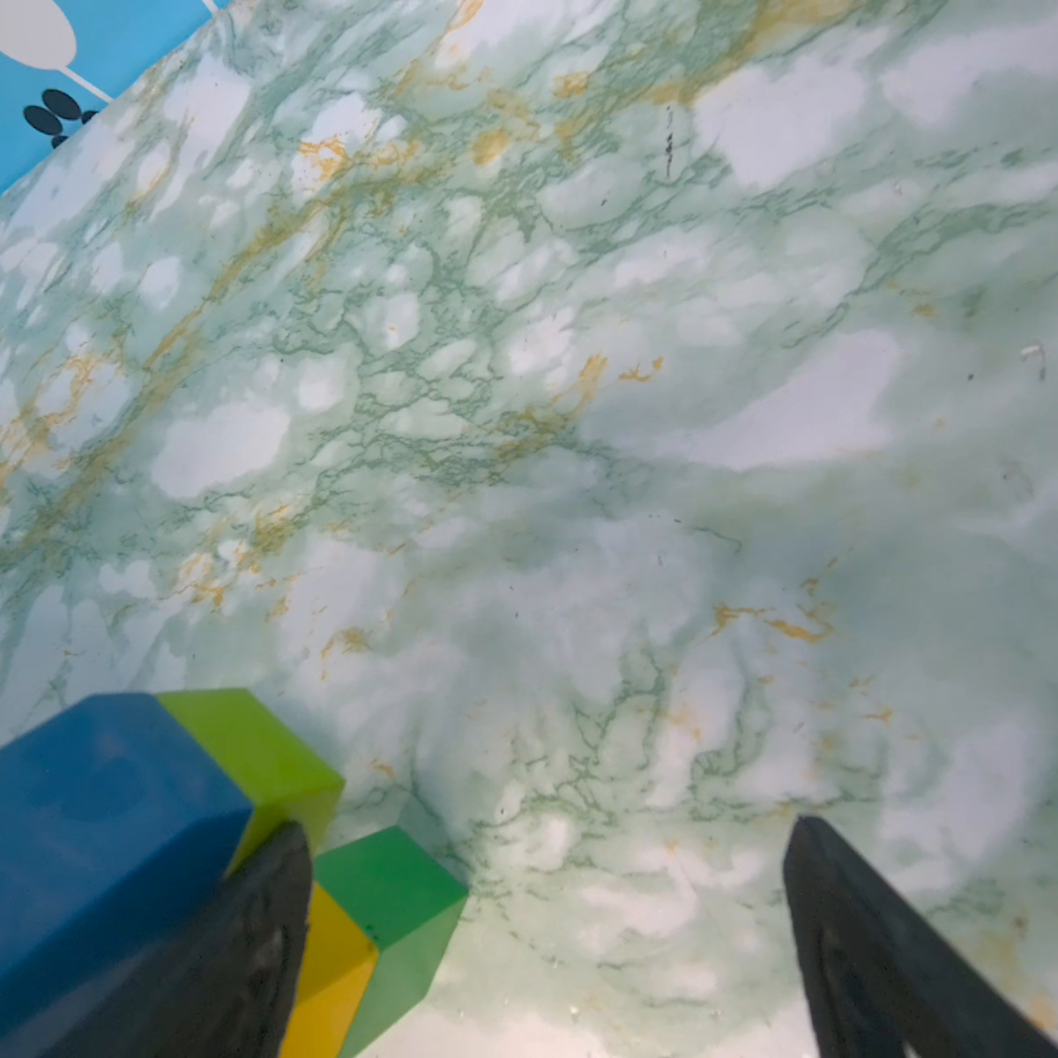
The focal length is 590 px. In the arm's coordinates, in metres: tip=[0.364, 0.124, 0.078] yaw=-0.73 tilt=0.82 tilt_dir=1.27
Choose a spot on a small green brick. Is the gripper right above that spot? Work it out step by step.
Small green brick: at (397, 916)
Going straight down, the gripper lands at: (639, 792)
Offset right in the image ≈ -0.054 m
Offset up in the image ≈ -0.027 m
Image right, in the arm's axes = (cos(yaw), sin(yaw)) = (cos(-0.73), sin(-0.73)) = (0.745, -0.667)
Image up, in the arm's axes = (-sin(yaw), cos(yaw)) = (0.667, 0.745)
Move = offset right × image right + offset up × image up = -0.054 × (0.745, -0.667) + (-0.027) × (0.667, 0.745) = (-0.058, 0.016) m
New position = tip + move = (0.364, 0.124) + (-0.058, 0.016) = (0.306, 0.140) m
Distance to move = √((-0.058)² + 0.016²) = 0.060 m
Lined up (within 0.02 m)? 0.060 ≥ 0.02, so no
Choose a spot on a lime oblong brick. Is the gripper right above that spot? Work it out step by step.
Lime oblong brick: at (291, 787)
Going straight down, the gripper lands at: (639, 792)
Offset right in the image ≈ -0.029 m
Offset up in the image ≈ 0.010 m
Image right, in the arm's axes = (cos(yaw), sin(yaw)) = (cos(-0.73), sin(-0.73)) = (0.745, -0.667)
Image up, in the arm's axes = (-sin(yaw), cos(yaw)) = (0.667, 0.745)
Move = offset right × image right + offset up × image up = -0.029 × (0.745, -0.667) + 0.010 × (0.667, 0.745) = (-0.015, 0.027) m
New position = tip + move = (0.364, 0.124) + (-0.015, 0.027) = (0.349, 0.151) m
Distance to move = √((-0.015)² + 0.027²) = 0.031 m
Lined up (within 0.02 m)? 0.031 ≥ 0.02, so no
